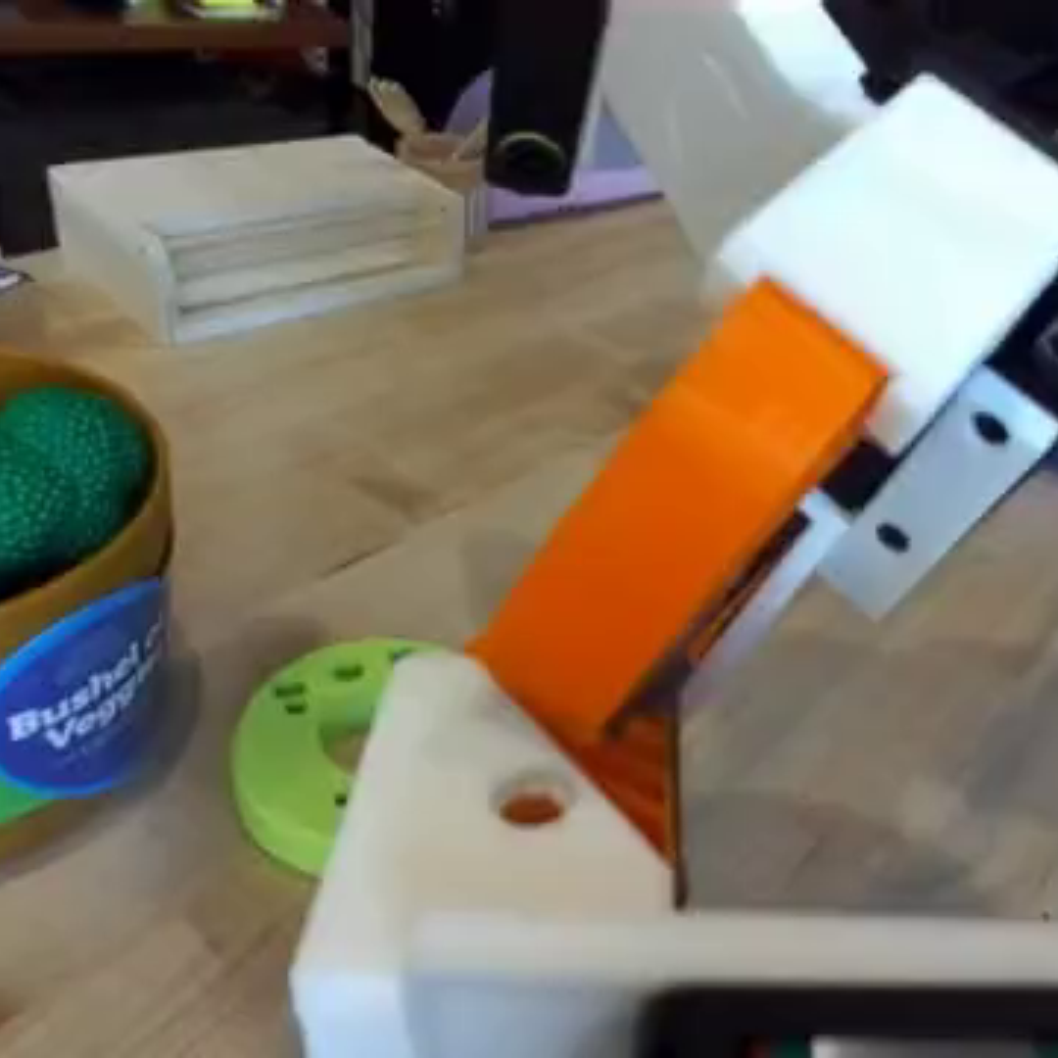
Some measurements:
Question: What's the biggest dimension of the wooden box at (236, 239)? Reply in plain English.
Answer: Lengthwise, the wooden box at (236, 239) comes in at around 0.211 m.

